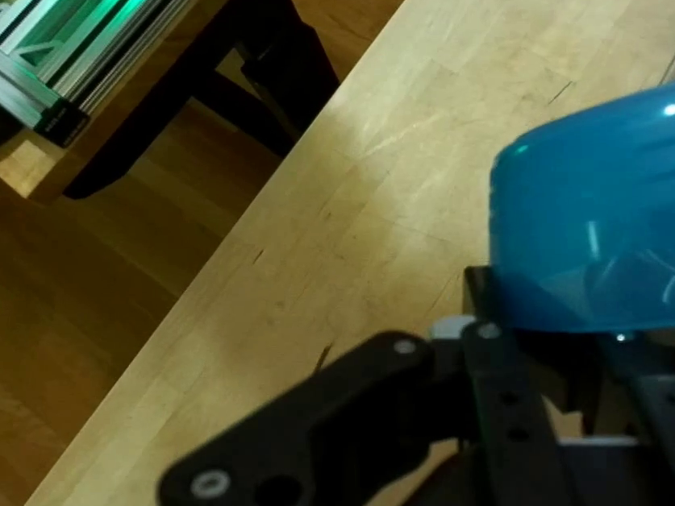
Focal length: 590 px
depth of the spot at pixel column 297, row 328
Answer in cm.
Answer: 38 cm
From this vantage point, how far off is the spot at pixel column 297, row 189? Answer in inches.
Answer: 16 in
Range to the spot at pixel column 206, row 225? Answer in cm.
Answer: 142 cm
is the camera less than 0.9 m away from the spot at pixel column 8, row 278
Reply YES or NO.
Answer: NO
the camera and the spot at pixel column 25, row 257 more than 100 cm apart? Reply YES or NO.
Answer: YES
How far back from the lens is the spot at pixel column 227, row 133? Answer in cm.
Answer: 147 cm
